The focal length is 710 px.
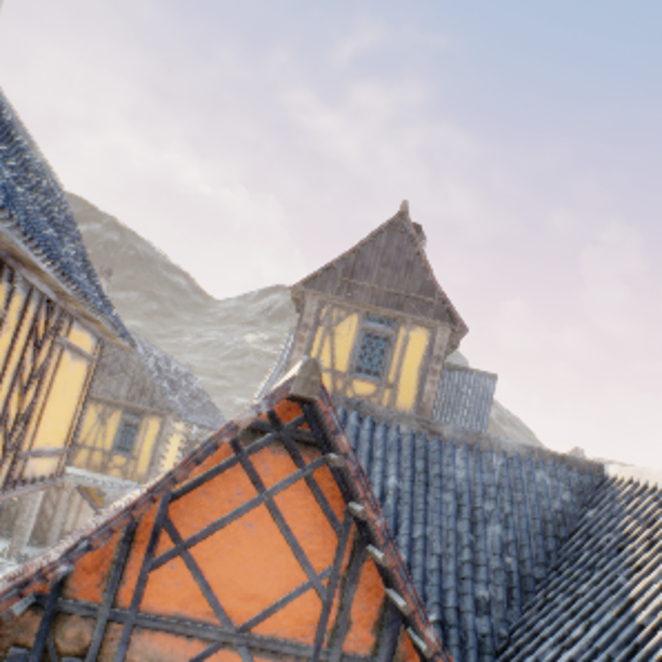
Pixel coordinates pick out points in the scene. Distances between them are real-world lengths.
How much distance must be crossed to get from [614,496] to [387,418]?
3.03 m

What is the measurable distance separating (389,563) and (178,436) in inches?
1031

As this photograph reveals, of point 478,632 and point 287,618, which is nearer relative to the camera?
point 287,618

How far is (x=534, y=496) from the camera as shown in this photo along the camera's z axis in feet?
28.9

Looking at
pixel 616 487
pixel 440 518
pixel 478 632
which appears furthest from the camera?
pixel 616 487

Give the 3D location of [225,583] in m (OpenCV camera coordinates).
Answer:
(-0.88, 2.21, 6.24)

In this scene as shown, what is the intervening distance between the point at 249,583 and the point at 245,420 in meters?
1.60

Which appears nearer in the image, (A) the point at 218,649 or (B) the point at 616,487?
(A) the point at 218,649

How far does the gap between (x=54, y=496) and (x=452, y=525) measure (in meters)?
24.2

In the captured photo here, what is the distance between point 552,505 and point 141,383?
22782 mm

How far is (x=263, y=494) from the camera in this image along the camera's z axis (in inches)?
250

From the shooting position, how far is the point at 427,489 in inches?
337

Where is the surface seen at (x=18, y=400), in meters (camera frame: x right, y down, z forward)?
(-4.20, 0.99, 10.12)

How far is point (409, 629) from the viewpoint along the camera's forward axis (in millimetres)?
6282

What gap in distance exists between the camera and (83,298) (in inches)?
388

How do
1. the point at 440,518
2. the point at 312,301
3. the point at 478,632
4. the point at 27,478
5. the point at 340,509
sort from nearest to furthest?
the point at 340,509
the point at 478,632
the point at 440,518
the point at 27,478
the point at 312,301

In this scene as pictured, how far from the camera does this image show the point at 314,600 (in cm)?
632

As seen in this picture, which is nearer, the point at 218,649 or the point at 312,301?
the point at 218,649

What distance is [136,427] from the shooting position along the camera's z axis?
2910 cm

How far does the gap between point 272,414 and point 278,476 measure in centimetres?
56

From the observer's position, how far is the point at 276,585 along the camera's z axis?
20.6 feet

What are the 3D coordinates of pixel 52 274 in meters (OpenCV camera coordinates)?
(-3.24, -0.64, 8.77)

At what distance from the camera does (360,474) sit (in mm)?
5776
